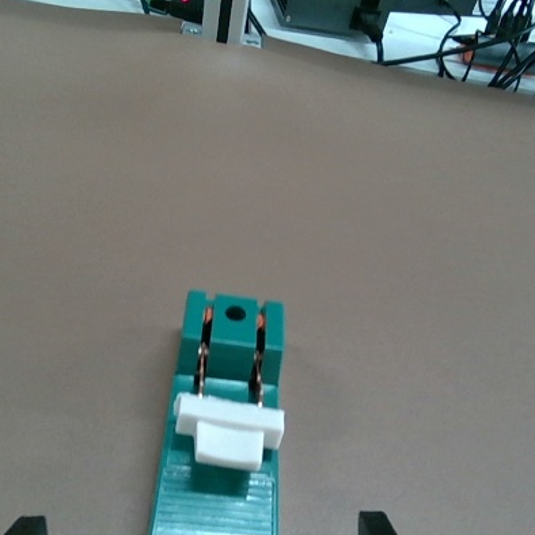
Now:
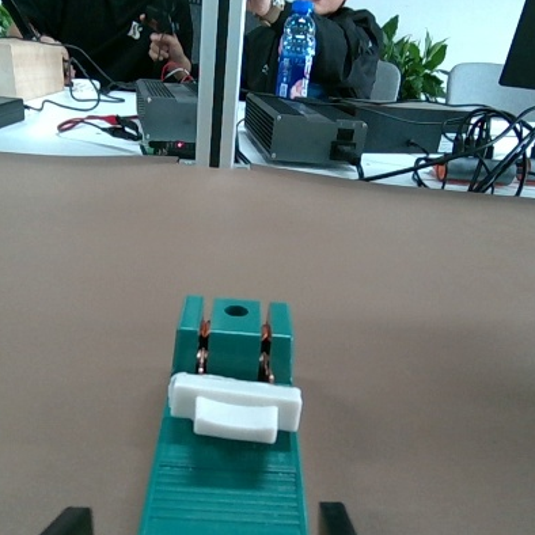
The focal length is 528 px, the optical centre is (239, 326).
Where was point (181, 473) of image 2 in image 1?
[182, 478]
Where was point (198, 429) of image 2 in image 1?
[199, 459]
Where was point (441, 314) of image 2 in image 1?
[429, 268]
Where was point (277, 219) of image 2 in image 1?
[284, 125]
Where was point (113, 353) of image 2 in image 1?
[119, 307]
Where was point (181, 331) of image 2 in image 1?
[184, 340]
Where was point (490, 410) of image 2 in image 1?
[449, 385]
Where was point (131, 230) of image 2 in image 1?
[132, 136]
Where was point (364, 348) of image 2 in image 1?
[350, 308]
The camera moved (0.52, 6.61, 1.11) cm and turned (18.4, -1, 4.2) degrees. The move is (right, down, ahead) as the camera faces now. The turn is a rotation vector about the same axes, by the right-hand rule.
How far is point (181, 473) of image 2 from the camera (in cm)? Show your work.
Match in image 1: (182, 478)
Lens distortion: small
Without the rotation = (182, 478) rotated by (-18.4, 1, -4.2) degrees = (203, 692)
Shift in y = 692 - 473 = 219 px
Pixels from centre = 692 - 326 = 366 px
Depth = (focal length * move down - pixels from centre * move ahead) / shift = (528 * 6.61 - 366 * 1.11) / 219 = (3490.08 - 406.26) / 219 = 3083.82 / 219 = 14.1 cm
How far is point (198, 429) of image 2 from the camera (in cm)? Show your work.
Match in image 1: (199, 459)
Lens distortion: small
Without the rotation = (199, 459) rotated by (-18.4, 1, -4.2) degrees = (221, 665)
Shift in y = 665 - 429 = 236 px
Pixels from centre = 665 - 326 = 339 px
Depth = (focal length * move down - pixels from centre * move ahead) / shift = (528 * 6.61 - 339 * 1.11) / 236 = (3490.08 - 376.29) / 236 = 3113.79 / 236 = 13.2 cm
